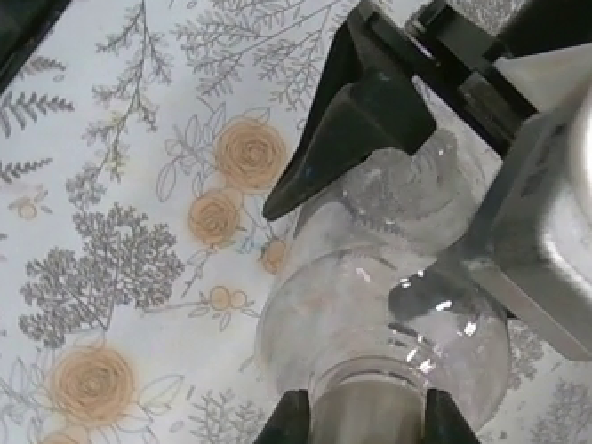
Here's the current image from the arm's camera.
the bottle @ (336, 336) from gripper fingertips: 0.9 inches
